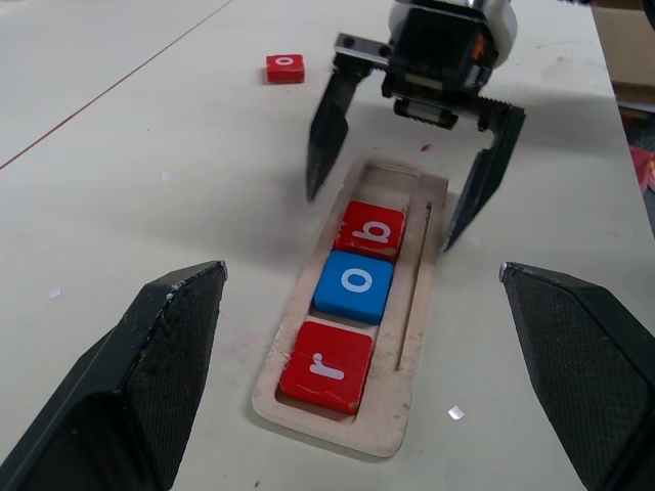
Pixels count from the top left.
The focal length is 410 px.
Input: Give your best guess for how wide the blue block is.
(a) 1.5cm
(b) 3.2cm
Output: b
Input: Planning a pinch grasp on the pale wooden tray: how wide is it?
(a) 6.1cm
(b) 11.5cm
Output: a
Input: Camera distance of the blue block?
(a) 10.5cm
(b) 33.1cm
(c) 18.7cm
Output: c
Input: What distance is the pale wooden tray from the camera at?
(a) 15.7cm
(b) 10.2cm
(c) 24.3cm
Output: c
